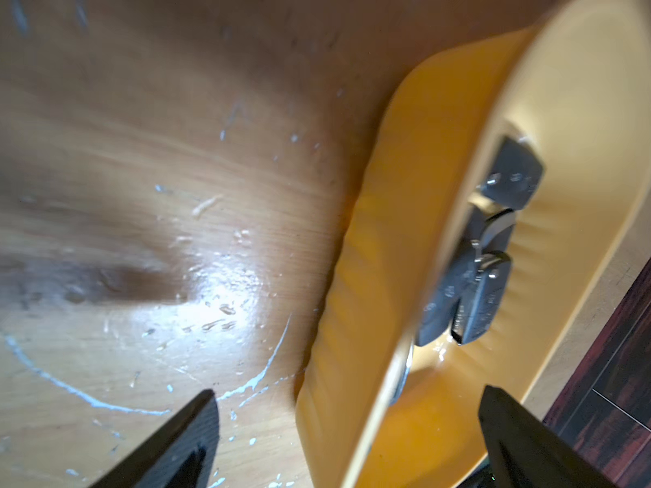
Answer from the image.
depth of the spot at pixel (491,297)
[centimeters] 17.6
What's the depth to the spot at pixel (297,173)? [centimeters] 11.8
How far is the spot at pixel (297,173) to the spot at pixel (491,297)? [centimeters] 15.0
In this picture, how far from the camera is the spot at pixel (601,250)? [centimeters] 16.5
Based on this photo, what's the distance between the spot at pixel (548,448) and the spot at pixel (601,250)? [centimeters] 16.6
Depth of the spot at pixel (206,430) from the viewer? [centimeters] 9.6
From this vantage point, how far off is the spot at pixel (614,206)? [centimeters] 15.7
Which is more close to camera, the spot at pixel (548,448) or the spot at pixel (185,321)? spot at pixel (548,448)
